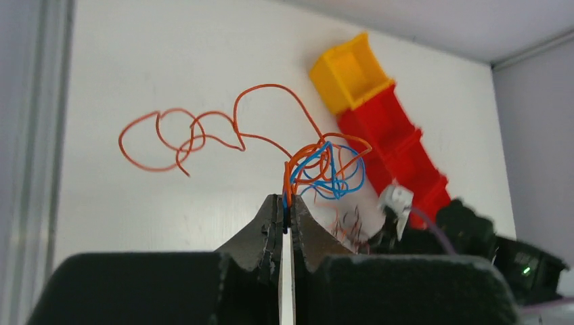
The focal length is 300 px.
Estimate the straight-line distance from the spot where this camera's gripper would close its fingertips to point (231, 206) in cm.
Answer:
36.7

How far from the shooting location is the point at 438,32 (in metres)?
0.785

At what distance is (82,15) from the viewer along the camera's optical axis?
0.442m

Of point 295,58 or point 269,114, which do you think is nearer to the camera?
point 269,114

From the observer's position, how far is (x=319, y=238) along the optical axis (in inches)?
3.46

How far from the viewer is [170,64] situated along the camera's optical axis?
489 millimetres

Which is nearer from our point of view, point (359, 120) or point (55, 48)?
point (55, 48)

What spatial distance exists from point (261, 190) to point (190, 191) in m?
0.122

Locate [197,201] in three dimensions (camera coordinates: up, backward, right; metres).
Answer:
(-0.058, -0.477, -0.151)

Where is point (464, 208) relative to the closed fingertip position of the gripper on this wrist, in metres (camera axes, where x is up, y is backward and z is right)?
(-0.042, -0.263, 0.246)

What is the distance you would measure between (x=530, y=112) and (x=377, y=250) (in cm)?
71.9

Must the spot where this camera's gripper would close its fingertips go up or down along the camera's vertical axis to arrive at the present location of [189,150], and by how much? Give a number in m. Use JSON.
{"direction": "up", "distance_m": 0.043}

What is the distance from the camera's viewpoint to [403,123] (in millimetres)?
676

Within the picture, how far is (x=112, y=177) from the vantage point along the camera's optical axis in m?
0.428

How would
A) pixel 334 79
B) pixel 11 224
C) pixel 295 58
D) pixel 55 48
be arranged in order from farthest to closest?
pixel 295 58
pixel 334 79
pixel 55 48
pixel 11 224

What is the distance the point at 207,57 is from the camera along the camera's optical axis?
519mm

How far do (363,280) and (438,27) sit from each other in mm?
907

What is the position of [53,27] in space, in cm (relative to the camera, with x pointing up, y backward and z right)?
(20.4, -42.9, -35.1)

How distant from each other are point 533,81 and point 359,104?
26.35 inches

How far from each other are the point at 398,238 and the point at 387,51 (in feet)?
1.580

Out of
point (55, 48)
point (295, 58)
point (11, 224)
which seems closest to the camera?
point (11, 224)

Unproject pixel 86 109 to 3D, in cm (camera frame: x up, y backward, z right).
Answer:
(8.2, -42.5, -30.0)

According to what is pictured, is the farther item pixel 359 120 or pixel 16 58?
pixel 359 120

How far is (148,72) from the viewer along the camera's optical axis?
472 millimetres

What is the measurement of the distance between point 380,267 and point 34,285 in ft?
1.649

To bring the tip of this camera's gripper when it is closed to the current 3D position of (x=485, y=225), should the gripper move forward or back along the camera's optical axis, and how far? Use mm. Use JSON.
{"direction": "forward", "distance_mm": 241}

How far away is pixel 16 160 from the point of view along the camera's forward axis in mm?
385
